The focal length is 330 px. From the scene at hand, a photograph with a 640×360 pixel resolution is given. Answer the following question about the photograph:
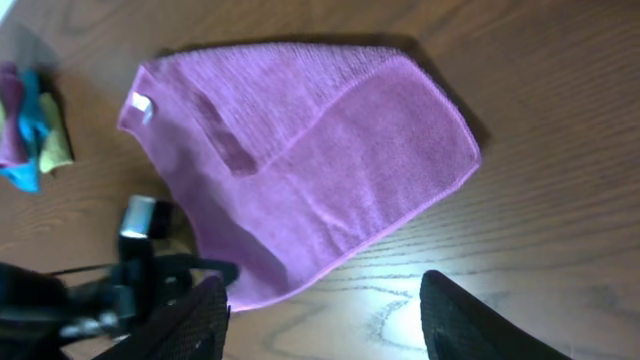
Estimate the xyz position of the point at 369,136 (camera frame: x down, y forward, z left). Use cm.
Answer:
(-3.4, 26.1, -4.2)

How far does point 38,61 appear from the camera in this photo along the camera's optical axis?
50.6 centimetres

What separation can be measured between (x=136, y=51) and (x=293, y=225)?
286 mm

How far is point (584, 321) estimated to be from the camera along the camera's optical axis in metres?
0.213

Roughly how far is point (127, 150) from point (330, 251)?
1.035 ft

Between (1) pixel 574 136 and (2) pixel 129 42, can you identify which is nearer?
(1) pixel 574 136

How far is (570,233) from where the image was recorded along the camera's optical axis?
20.8 centimetres

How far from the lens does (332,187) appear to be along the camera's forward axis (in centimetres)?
28.5

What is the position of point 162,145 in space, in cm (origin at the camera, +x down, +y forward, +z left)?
(-4.0, 38.8, 18.6)

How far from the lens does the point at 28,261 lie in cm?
68.3

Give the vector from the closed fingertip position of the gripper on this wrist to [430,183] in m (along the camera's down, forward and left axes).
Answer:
(-0.031, 0.147, -0.085)

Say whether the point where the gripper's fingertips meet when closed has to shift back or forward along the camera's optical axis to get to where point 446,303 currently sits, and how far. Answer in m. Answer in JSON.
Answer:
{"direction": "back", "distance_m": 0.019}

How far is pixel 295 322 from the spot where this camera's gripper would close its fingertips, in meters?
0.271

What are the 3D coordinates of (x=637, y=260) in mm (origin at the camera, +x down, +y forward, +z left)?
(49, 195, -193)

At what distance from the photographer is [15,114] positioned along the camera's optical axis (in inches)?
17.46

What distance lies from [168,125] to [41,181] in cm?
38.8

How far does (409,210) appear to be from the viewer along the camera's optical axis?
0.828 feet

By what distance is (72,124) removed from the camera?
48.8cm

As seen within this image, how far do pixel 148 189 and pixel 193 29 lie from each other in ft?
0.696

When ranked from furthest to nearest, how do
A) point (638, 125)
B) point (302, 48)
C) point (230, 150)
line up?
point (230, 150), point (302, 48), point (638, 125)

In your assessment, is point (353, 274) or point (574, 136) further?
point (353, 274)

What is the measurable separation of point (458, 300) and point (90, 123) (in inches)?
21.37

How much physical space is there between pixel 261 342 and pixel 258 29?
0.334m

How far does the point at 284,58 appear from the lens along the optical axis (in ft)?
0.890

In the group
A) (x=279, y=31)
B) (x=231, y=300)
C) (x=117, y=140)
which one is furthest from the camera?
(x=117, y=140)

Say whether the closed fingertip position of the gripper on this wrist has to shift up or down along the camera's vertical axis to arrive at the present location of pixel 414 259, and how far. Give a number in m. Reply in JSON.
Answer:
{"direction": "down", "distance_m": 0.031}

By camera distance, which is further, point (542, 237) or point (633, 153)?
point (542, 237)
